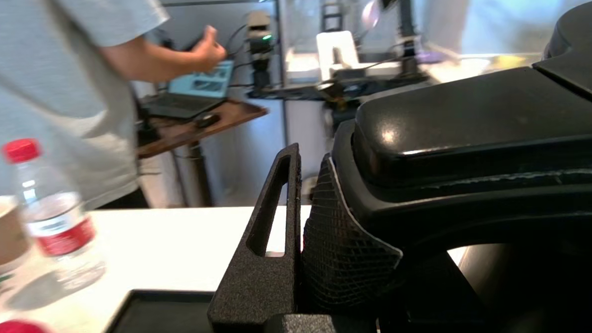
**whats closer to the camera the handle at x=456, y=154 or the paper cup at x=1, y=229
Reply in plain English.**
The handle, it seems.

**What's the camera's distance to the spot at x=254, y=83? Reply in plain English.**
Roughly 135.8 centimeters.

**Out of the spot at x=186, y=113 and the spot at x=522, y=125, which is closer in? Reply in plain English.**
The spot at x=522, y=125 is closest.

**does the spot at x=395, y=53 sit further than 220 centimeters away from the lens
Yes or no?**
no

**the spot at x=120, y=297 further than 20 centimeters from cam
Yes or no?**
yes

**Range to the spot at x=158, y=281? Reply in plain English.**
It's 45.6 centimeters away.

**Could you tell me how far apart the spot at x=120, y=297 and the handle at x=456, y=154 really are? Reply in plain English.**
roughly 49.6 centimeters

